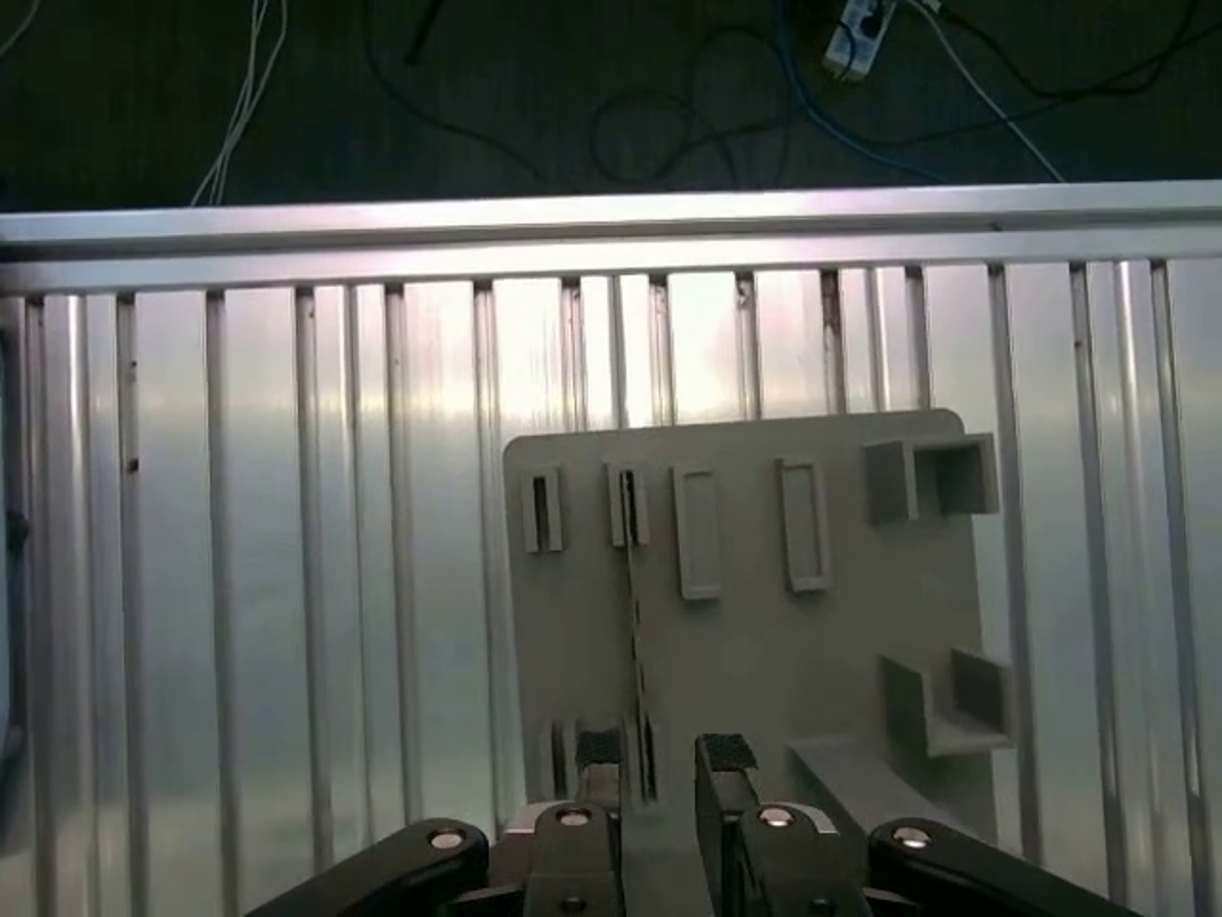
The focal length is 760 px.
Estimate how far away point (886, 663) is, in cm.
32.8
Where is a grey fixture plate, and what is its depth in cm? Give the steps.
Pixel: (842, 650)
Edge pixels: (517, 661), (979, 630)
Apparent size = √((979 - 517)² + (661 - 630)²) = 463 px
True size ≈ 20.5 cm
Distance = focal length · true size / apparent size = 760 · 20.5 / 463 = 33.7 cm
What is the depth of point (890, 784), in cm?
28.0
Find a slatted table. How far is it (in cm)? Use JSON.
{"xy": [249, 612], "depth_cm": 33.1}
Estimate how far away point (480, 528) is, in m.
0.337
